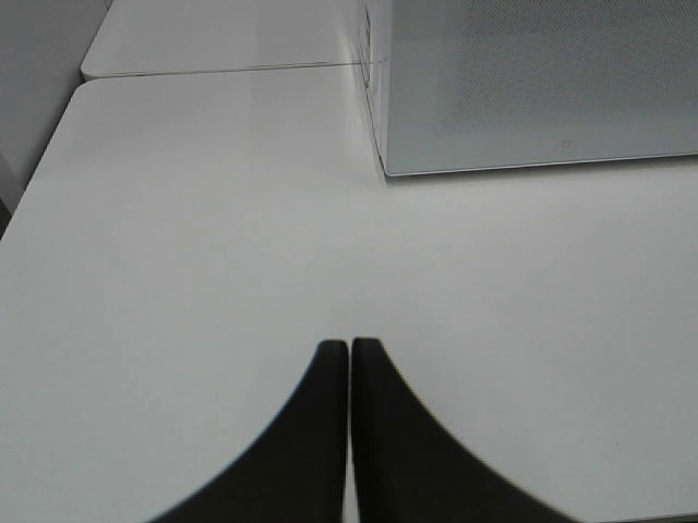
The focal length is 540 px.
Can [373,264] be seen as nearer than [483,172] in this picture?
Yes

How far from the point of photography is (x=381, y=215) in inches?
20.37

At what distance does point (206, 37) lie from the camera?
77.6 cm

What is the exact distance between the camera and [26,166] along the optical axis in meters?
0.579

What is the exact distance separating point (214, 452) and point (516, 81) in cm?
37.9

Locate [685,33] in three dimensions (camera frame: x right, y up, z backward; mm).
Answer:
(276, 167, -443)

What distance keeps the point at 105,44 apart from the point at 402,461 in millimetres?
839

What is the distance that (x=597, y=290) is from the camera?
1.466ft

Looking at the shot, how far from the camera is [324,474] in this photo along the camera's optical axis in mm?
68

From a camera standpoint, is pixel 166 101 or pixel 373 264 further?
pixel 166 101

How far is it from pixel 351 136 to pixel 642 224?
30.4cm

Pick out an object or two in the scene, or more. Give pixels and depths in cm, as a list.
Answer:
- white microwave (533, 87): 47.1 cm

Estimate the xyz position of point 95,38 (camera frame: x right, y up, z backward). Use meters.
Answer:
(-0.362, 0.287, -0.783)

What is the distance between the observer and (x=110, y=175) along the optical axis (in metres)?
0.571

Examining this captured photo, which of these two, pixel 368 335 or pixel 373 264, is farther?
pixel 373 264

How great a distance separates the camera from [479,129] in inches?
19.67

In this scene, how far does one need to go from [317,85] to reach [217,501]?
65.7cm

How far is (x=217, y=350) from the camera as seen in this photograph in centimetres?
42.1
